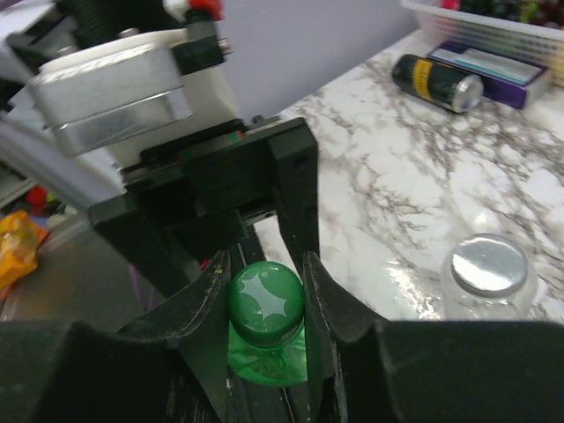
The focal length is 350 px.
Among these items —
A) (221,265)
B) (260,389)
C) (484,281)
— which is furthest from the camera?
(260,389)

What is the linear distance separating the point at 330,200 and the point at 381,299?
180 millimetres

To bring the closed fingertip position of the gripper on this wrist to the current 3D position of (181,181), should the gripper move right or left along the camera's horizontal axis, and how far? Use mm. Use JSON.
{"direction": "left", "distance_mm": 45}

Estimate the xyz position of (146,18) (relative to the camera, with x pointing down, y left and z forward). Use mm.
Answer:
(-90, 64, 158)

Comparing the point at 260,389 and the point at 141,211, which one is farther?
the point at 260,389

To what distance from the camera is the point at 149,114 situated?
4.00 inches

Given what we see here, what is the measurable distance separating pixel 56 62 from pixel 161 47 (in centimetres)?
3.0

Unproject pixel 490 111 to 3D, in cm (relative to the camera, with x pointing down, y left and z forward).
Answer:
(-15.4, -31.1, 51.6)

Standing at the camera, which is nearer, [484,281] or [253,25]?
[484,281]

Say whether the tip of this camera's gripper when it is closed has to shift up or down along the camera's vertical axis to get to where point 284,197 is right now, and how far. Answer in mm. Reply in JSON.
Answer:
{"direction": "up", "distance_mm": 27}

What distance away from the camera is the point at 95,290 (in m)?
0.645

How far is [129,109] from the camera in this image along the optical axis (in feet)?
0.326

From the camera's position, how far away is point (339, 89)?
0.701 metres

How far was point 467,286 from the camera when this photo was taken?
0.888 ft

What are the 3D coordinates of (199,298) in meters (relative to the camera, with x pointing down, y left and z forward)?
(0.023, 0.023, 0.093)

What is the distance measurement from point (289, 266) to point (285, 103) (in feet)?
1.370

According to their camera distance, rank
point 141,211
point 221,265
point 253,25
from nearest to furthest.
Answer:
point 221,265 < point 141,211 < point 253,25

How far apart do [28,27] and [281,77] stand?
54.2 cm

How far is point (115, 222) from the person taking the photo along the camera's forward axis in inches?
5.60

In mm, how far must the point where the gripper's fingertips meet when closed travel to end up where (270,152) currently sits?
48

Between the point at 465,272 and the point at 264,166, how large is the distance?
0.197m

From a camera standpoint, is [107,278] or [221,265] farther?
[107,278]

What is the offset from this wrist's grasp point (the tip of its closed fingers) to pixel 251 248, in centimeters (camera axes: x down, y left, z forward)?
(3.6, 4.6, 39.8)

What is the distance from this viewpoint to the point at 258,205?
219mm

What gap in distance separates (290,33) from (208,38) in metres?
0.644

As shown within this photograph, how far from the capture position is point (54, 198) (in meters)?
2.002

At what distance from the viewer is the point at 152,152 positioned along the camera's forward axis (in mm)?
155
